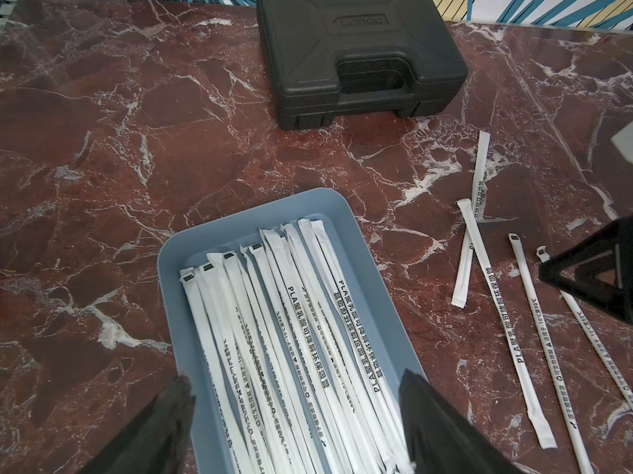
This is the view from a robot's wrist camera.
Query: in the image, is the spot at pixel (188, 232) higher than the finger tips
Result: Yes.
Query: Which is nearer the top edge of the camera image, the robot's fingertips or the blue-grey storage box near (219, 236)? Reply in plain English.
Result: The blue-grey storage box near (219, 236) is nearer the top of the camera image than the robot's fingertips.
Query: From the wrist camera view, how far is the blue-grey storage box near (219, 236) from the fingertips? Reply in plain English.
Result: Straight-line range from the fingertips to the blue-grey storage box near (219, 236): 19.6 centimeters.
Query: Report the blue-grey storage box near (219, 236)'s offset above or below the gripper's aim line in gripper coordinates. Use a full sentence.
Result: In the tool frame, the vertical correction needed to align with the blue-grey storage box near (219, 236) is 3.4 centimeters down.
